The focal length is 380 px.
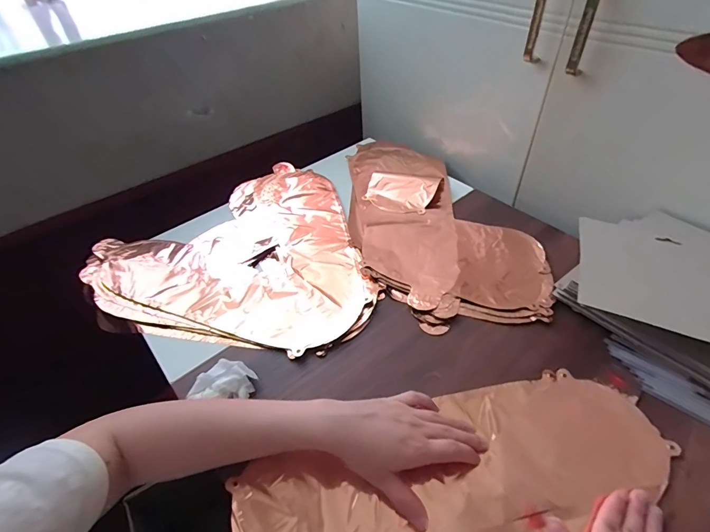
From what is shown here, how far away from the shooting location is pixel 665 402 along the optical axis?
0.399 m

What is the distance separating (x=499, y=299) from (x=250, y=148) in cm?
66.7

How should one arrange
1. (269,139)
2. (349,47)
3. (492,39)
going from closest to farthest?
(269,139) < (492,39) < (349,47)

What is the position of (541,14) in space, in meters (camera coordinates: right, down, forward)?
(0.252, -0.340, 0.512)

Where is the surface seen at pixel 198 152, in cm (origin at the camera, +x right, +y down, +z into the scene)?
(-42.1, -30.5, 101.9)

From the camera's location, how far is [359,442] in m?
0.338

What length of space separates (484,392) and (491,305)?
12.6cm

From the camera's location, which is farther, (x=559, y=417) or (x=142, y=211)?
(x=142, y=211)

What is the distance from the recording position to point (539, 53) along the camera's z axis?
1.791ft

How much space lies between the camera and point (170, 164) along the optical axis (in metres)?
1.027

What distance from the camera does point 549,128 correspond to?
58.1 cm

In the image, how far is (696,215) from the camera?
0.507 metres

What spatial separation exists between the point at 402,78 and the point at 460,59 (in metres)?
0.172

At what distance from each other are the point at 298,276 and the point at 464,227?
0.278 meters

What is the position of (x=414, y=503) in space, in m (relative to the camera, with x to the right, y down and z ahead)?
(0.052, 0.207, 0.330)

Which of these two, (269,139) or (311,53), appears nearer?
(269,139)

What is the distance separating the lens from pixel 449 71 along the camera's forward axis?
41.12 inches

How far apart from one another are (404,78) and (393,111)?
0.297ft

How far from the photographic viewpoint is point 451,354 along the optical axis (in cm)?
45.5

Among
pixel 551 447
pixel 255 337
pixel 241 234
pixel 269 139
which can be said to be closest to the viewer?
pixel 551 447

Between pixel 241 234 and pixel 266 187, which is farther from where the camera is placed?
pixel 266 187

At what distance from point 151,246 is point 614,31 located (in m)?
0.697

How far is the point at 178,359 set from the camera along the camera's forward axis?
0.465m
